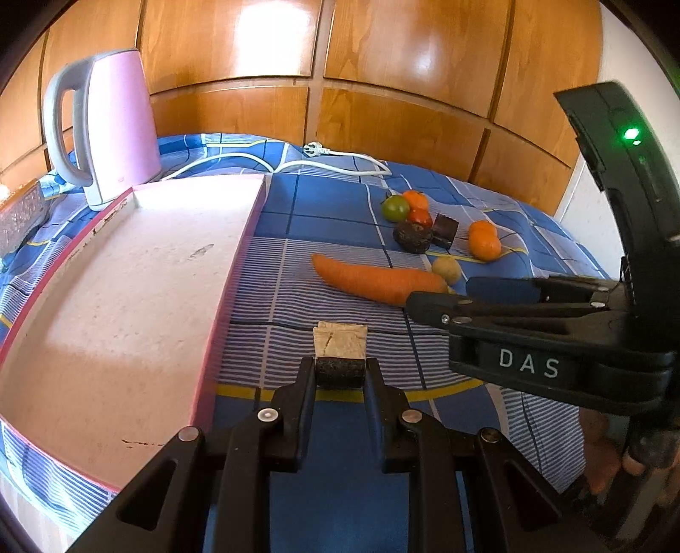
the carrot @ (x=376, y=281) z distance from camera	17.8 centimeters
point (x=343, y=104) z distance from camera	40.7 centimeters
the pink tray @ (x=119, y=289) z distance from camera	15.4 centimeters
